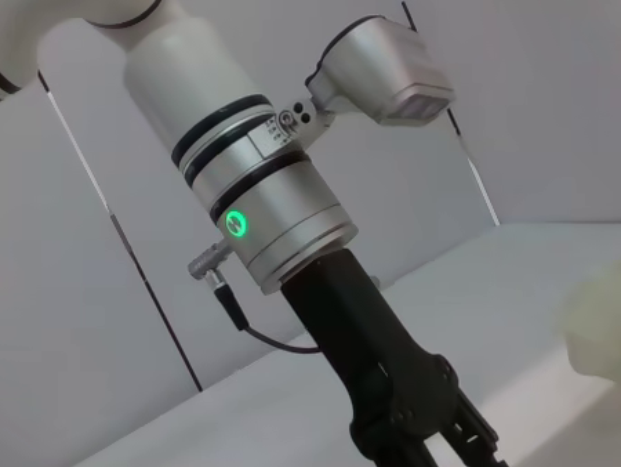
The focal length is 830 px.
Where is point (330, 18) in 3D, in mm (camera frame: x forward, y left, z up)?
(932, -22, 240)

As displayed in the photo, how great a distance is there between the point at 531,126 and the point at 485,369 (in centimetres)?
33.2

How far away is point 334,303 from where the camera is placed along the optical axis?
36.8cm

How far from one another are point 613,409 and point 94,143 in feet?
1.902

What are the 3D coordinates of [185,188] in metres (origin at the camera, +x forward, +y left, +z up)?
(0.899, 0.134, 0.048)

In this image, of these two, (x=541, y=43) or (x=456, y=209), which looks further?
(x=456, y=209)

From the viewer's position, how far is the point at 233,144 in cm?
37.5

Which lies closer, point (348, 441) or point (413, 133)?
point (348, 441)

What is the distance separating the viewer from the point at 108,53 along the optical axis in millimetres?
861

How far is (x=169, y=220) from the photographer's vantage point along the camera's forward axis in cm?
89.5

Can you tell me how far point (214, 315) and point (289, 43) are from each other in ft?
1.019

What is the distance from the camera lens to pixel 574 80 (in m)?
0.780

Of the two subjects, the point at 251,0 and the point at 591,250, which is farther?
the point at 251,0

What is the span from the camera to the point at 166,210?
2.933ft

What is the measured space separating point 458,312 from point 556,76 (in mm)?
245

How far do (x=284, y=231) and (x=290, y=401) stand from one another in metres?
0.417

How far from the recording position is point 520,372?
1.971 feet

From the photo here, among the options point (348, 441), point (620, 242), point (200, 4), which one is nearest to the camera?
point (348, 441)

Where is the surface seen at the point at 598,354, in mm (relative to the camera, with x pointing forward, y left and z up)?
(496, -170, -71)

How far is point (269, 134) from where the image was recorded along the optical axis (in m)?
0.378

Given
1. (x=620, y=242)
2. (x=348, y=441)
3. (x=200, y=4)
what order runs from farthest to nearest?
(x=200, y=4)
(x=620, y=242)
(x=348, y=441)

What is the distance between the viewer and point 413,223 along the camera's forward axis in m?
0.981

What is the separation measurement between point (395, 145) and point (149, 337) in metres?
0.351
